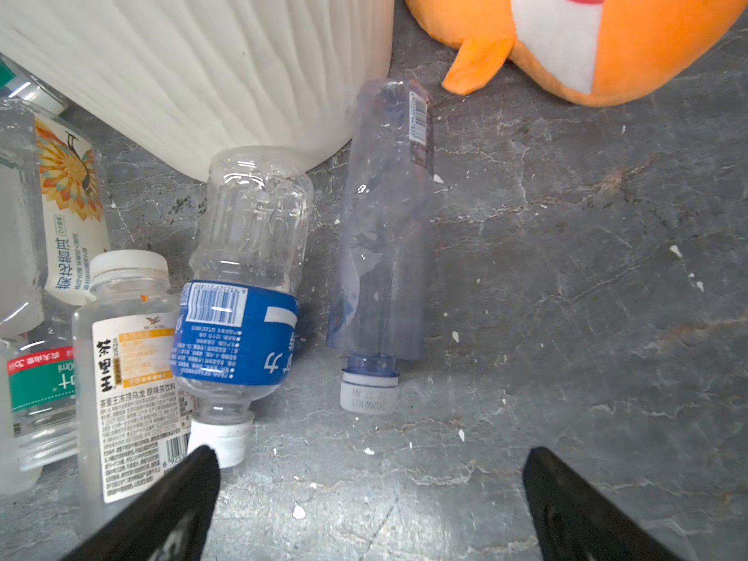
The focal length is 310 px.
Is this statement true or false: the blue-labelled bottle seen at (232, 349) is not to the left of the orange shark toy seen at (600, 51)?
false
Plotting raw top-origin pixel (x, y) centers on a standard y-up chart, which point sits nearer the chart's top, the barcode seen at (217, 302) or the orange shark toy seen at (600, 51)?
the barcode
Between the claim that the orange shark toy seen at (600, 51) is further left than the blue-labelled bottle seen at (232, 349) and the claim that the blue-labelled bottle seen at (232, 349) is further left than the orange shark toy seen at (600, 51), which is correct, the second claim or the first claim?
the second claim
